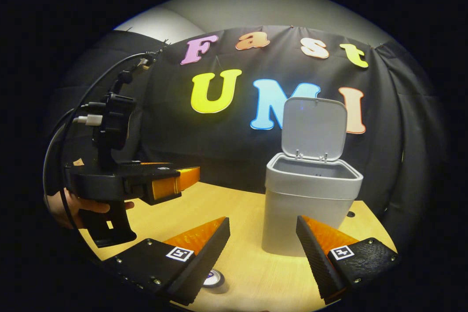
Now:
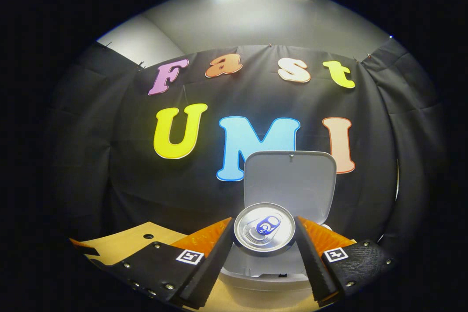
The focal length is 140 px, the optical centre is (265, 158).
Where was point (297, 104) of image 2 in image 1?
[317, 74]
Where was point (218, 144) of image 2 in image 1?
[252, 100]
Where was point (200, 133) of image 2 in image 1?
[236, 91]
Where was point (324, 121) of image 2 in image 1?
[340, 89]
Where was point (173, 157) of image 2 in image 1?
[210, 112]
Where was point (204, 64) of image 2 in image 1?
[233, 39]
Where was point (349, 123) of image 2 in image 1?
[361, 94]
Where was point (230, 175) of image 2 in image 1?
[262, 125]
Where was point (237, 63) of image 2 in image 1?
[265, 39]
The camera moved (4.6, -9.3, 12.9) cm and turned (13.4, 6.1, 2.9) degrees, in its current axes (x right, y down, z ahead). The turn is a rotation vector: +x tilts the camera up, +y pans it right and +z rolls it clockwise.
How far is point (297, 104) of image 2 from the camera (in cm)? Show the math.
Match in image 1: (317, 74)
Lens distortion: too large to triangulate
Depth ≈ 58.1 cm
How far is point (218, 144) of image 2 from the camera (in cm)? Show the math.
Match in image 1: (252, 100)
Lens distortion: too large to triangulate
Depth ≈ 55.2 cm
